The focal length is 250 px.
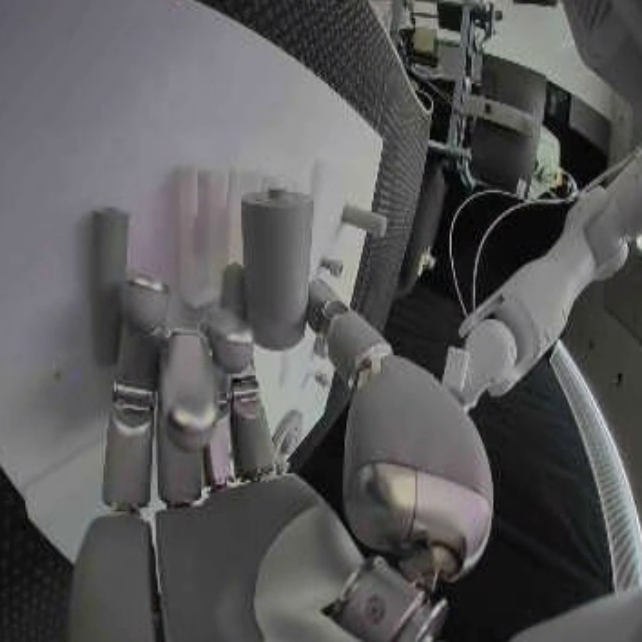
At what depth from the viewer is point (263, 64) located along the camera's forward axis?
4.21 inches

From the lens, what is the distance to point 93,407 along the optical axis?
0.078m

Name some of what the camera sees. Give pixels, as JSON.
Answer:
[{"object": "task board", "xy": [68, 140]}, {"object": "grey cylinder", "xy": [278, 271]}]

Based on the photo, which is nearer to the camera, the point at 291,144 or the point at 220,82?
the point at 220,82

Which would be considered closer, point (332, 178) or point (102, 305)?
point (102, 305)

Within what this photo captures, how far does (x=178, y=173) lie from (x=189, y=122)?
0.020 meters

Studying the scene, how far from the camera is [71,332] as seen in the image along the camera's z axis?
0.064 metres

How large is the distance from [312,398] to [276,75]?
321mm

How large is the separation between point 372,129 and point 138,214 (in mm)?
266

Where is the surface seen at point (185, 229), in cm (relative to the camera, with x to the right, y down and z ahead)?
(-6.4, -3.6, 10.2)

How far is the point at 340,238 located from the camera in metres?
0.256

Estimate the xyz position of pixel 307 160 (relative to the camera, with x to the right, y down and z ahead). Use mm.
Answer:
(-7, -95, 167)

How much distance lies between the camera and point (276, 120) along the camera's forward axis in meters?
0.129

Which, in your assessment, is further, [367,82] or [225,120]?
[367,82]

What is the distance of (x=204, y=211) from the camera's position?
10.8cm

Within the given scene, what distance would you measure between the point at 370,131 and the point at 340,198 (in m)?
0.092

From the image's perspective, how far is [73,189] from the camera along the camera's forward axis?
0.173 feet

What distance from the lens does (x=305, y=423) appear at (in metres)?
0.372
